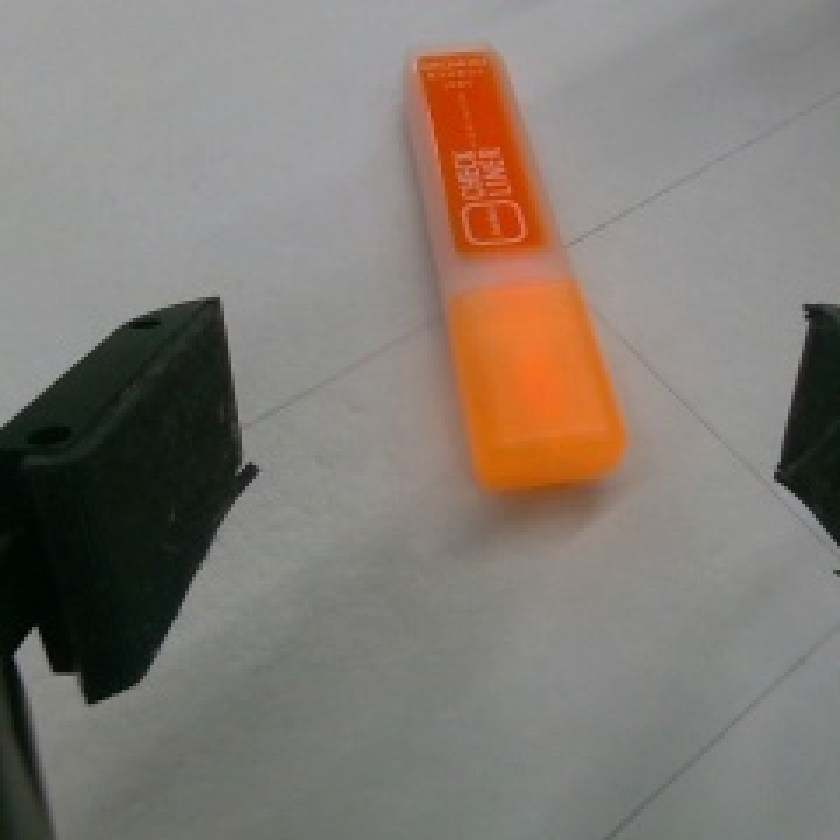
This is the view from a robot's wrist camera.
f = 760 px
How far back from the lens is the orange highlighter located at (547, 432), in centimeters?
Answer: roughly 12.6 cm
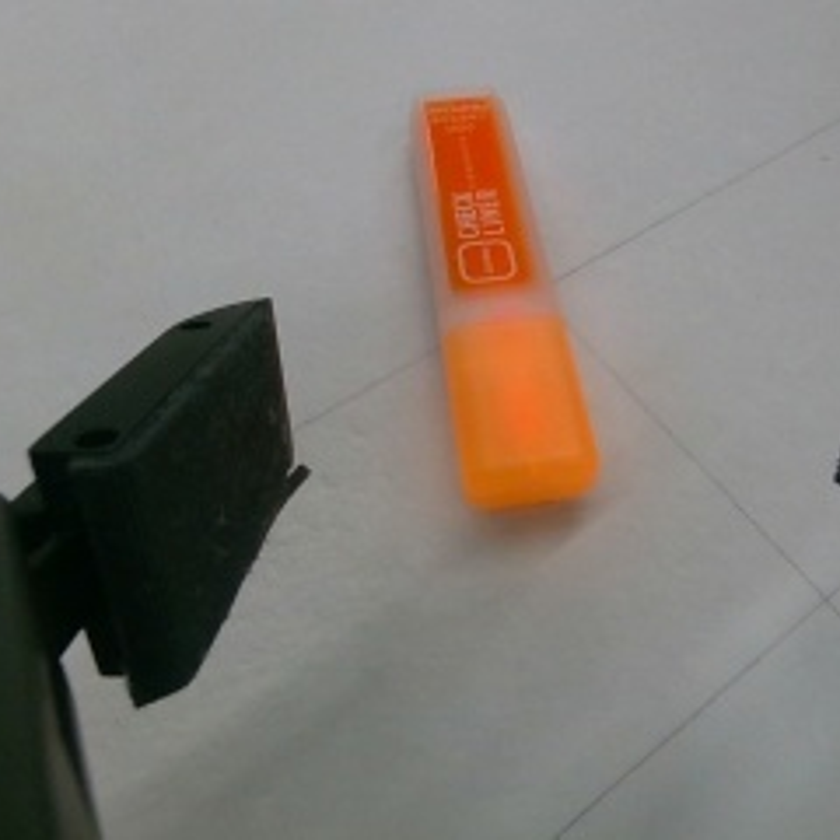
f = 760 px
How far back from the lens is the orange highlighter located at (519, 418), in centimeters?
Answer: roughly 14.4 cm
